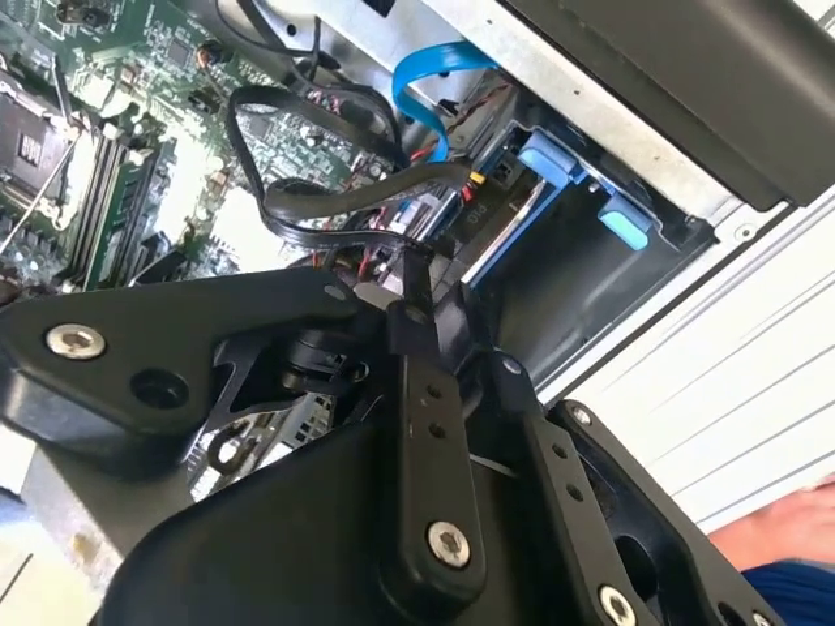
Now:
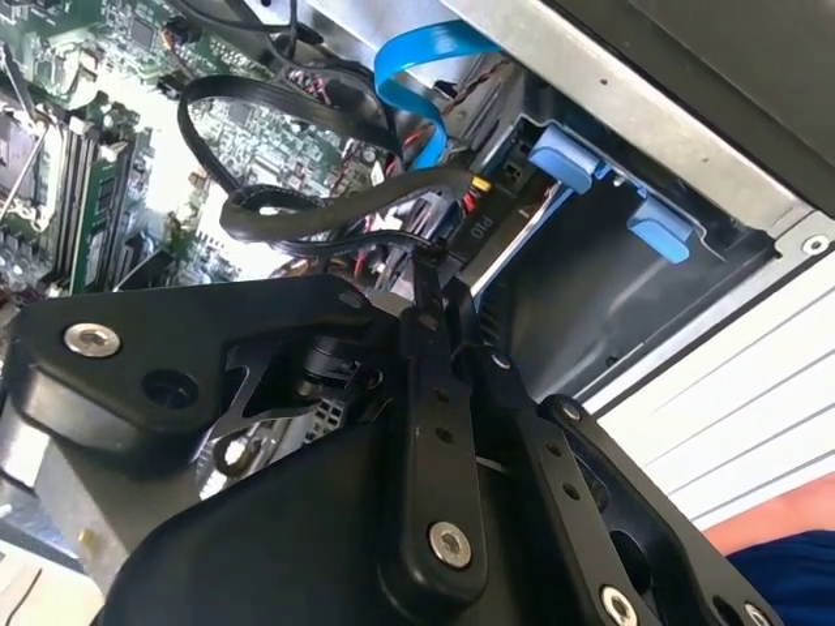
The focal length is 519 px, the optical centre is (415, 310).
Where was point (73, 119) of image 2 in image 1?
[107, 125]
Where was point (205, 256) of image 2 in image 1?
[215, 259]
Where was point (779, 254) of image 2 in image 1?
[718, 241]
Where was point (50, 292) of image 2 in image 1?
[63, 288]
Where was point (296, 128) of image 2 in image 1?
[311, 142]
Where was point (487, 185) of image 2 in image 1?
[482, 179]
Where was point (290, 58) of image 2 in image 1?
[310, 79]
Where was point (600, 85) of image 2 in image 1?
[574, 95]
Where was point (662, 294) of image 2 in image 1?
[628, 283]
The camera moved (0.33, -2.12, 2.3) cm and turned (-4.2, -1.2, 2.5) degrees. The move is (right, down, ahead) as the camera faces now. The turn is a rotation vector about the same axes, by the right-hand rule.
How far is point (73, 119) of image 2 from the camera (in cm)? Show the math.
Same point in image 1: (107, 125)
Lens distortion: small
Corrected for the turn = (107, 125) rotated by (4.2, 1.2, -2.5) degrees = (104, 97)
Shift in x = 104 - 73 = 31 px
Pixels from centre = 104 - 415 = -311 px
Depth = (focal length · move right - pixels from centre · move ahead) / shift = (519 · 0.33 - (-311) · 2.3) / 31 = (171.27 - (-715.3)) / 31 = 886.57 / 31 = 28.6 cm
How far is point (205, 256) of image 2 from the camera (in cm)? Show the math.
Same point in image 1: (215, 259)
Lens distortion: small
Corrected for the turn = (215, 259) rotated by (4.2, 1.2, -2.5) degrees = (223, 229)
Shift in y = 229 - 256 = -27 px
Pixels from centre = 229 - 310 = -81 px
Depth = (focal length · move down - pixels from centre · move ahead) / shift = (519 · (-2.12) - (-81) · 2.3) / (-27) = (-1100.28 - (-186.3)) / (-27) = -913.98 / (-27) = 33.9 cm
